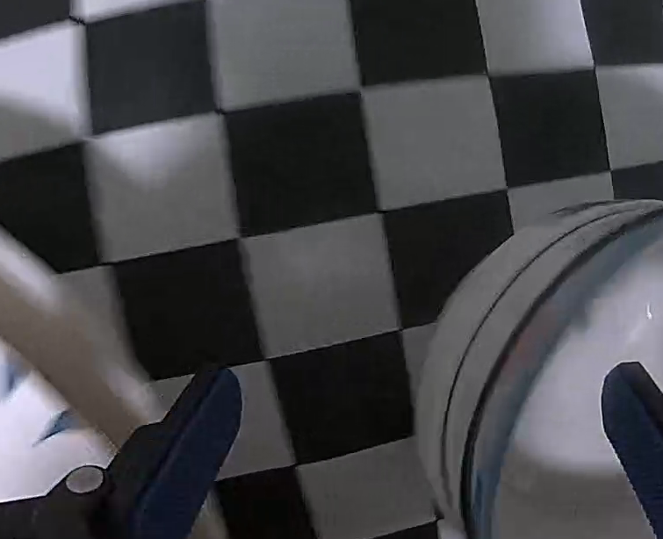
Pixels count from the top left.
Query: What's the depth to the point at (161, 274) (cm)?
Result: 16.1 cm
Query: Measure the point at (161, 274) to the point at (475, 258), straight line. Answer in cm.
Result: 10.2 cm
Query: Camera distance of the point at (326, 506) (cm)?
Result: 18.1 cm
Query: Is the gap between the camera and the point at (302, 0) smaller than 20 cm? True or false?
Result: true
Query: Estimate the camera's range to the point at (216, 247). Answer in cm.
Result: 16.3 cm
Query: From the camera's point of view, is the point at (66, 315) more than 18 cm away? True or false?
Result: false
